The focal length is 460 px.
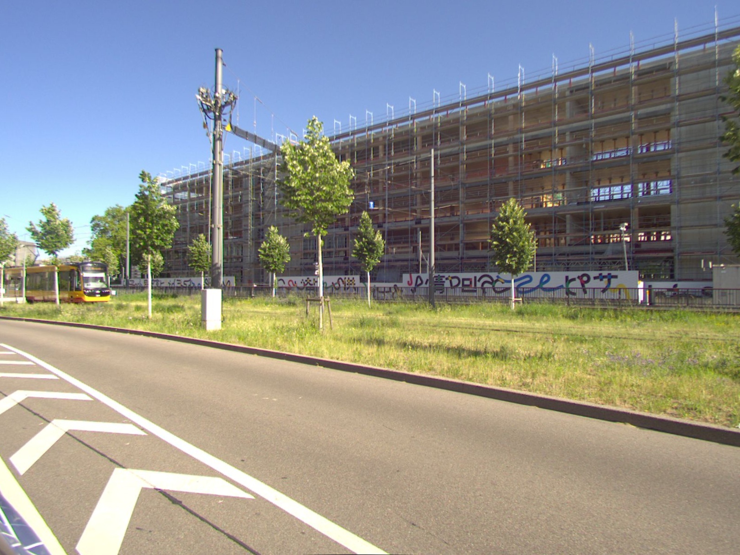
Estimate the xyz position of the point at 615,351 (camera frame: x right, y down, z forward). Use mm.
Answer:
(5156, 1514, 9792)

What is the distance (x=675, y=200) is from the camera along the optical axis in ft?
119

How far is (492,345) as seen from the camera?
11.4 m

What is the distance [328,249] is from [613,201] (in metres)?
32.1

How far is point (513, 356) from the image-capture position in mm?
9082

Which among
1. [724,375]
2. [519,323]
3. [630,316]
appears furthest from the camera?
[630,316]

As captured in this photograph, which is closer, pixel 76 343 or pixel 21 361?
pixel 21 361

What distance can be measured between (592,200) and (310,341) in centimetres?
3752

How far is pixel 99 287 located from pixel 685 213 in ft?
156

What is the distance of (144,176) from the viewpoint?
19.4m

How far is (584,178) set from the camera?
4010 centimetres

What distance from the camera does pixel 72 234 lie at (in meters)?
25.9

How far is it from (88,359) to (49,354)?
1491mm

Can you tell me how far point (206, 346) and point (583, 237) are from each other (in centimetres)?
4442

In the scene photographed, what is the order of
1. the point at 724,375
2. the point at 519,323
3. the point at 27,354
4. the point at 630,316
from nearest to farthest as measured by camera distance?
the point at 724,375 → the point at 27,354 → the point at 519,323 → the point at 630,316

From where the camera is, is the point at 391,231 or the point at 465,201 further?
the point at 391,231

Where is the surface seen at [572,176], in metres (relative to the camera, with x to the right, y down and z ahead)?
(18.96, -9.23, 43.65)

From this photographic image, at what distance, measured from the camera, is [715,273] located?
1428 inches

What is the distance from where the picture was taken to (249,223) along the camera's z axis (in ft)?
234

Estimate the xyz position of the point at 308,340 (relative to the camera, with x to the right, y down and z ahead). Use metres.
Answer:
(-1.46, 1.45, 10.97)

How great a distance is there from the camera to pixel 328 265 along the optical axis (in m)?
60.8

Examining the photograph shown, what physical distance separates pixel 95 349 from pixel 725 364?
12.8 metres

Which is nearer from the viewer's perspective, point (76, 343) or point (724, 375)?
point (724, 375)
